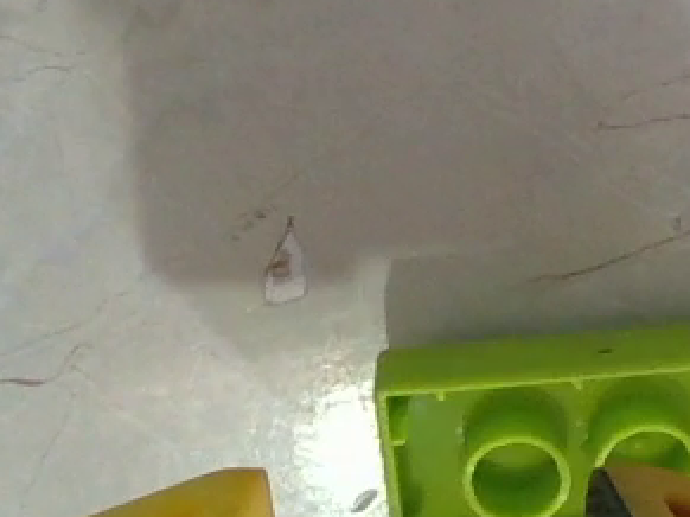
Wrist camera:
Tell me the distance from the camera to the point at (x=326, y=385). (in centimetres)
12.8
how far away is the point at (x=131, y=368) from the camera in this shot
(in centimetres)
12.9
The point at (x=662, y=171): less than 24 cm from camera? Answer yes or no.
Yes.
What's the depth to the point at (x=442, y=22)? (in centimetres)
11.0
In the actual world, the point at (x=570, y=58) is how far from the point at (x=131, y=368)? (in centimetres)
7.0
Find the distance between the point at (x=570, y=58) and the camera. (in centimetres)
11.0
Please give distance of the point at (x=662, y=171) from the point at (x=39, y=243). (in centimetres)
8.0
